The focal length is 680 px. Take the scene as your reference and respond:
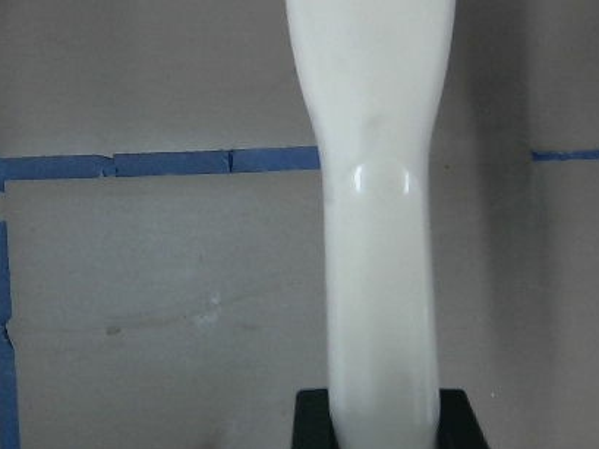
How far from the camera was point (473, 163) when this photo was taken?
282 mm

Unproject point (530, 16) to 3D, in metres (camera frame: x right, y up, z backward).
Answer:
(0.096, 0.086, -0.274)

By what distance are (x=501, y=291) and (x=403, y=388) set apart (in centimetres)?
16.0

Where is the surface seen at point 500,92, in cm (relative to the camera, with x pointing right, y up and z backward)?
(8.3, 5.5, -27.8)

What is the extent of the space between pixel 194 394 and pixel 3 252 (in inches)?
4.02

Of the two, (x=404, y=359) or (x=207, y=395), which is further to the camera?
(x=207, y=395)

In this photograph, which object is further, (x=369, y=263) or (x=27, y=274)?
(x=27, y=274)

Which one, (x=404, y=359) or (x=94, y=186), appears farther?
(x=94, y=186)

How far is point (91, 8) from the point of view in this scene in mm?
285

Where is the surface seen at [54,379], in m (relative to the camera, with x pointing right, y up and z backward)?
(-0.106, -0.067, -0.304)

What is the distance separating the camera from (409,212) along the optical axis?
145 mm

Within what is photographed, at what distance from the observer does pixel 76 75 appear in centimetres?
28.9

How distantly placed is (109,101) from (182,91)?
3.1 centimetres

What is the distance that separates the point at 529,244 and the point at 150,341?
0.17 meters

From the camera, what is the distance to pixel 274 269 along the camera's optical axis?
0.29m

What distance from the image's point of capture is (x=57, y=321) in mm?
301

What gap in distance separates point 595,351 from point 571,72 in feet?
0.39

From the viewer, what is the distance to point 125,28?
0.28 m

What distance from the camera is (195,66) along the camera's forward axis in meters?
0.28

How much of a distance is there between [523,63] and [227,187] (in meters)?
0.13

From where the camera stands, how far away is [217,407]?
301 mm
